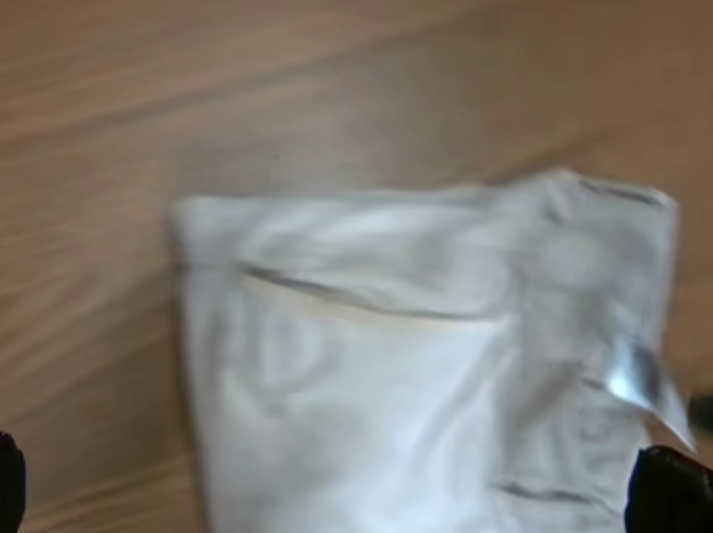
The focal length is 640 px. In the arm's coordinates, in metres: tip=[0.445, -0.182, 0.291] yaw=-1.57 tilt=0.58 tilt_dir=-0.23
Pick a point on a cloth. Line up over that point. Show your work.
Cloth: pixel (426, 325)
Spot straight below the gripper: (260, 357)
Error right in the image ≈ 0.087 m
Error up in the image ≈ 0.018 m
Image right, in the arm's axes = (cos(yaw), sin(yaw)) = (cos(-1.57), sin(-1.57)) = (0.001, -1.000)
Image up, in the arm's axes = (-sin(yaw), cos(yaw)) = (1.000, 0.001)
Move = error right * image right + error up * image up = 0.087 * (0.001, -1.000) + 0.018 * (1.000, 0.001) = (0.018, -0.087) m
Target = tip + move = (0.445, -0.182) + (0.018, -0.087) = (0.463, -0.269) m
Distance to move = sqrt(0.018^2 + (-0.087)^2) = 0.089 m
Lined up before moving (within 0.02 m)? 0.089 >= 0.02, so no
